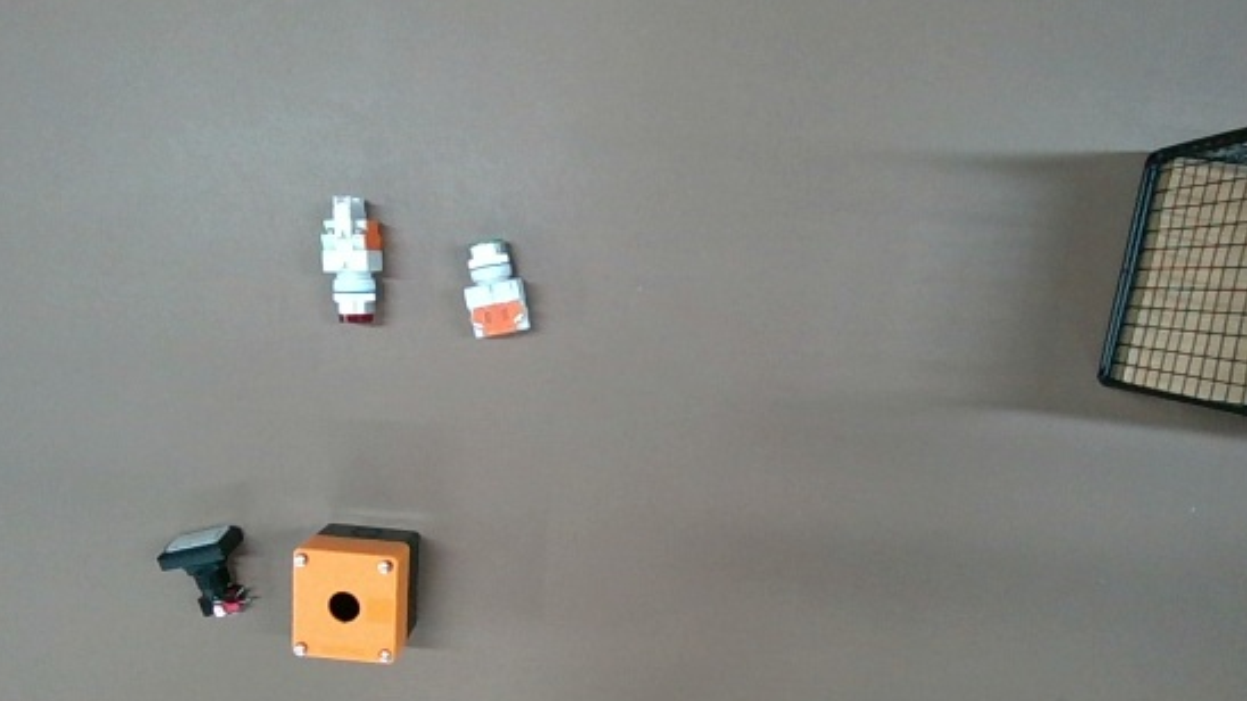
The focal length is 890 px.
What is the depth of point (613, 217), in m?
0.604
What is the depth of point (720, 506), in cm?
63.8
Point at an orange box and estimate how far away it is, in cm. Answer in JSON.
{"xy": [356, 572], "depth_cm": 59.2}
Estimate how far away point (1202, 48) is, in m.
0.572
